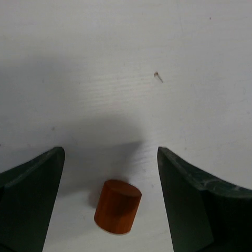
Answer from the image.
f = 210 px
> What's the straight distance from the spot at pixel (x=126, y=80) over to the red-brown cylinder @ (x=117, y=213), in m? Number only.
0.098
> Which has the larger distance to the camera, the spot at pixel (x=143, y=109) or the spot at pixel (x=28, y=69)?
spot at pixel (x=143, y=109)
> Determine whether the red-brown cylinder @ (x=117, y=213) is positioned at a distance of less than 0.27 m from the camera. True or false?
True.
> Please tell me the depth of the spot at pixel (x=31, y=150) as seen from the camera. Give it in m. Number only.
0.145
